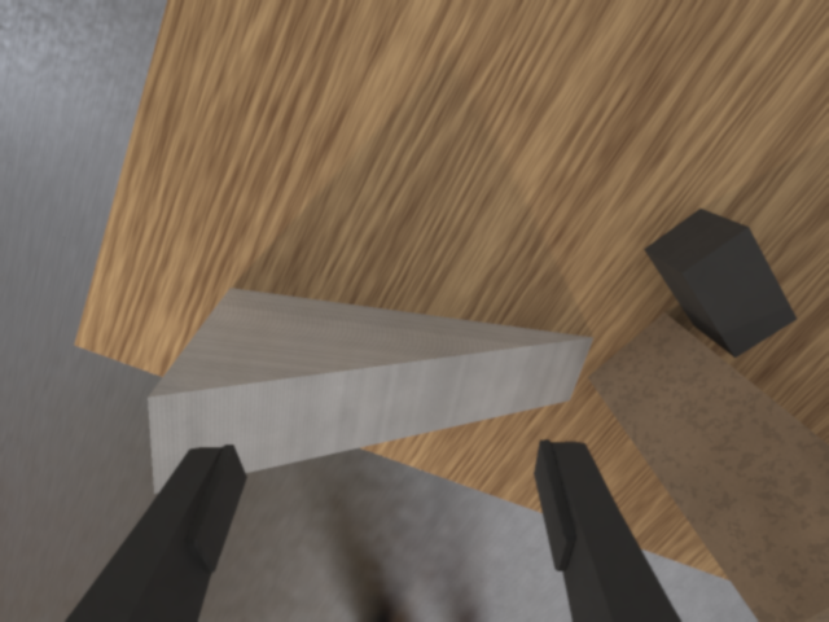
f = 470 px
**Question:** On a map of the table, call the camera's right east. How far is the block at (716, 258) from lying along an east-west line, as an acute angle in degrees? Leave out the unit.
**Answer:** 50

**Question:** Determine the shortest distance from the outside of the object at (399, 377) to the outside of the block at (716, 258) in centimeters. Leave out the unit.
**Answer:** 5

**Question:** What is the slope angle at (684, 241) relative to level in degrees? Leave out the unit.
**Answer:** 90

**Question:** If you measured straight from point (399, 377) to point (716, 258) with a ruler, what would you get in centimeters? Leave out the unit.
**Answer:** 15

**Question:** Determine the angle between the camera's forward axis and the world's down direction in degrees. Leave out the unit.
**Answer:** 26

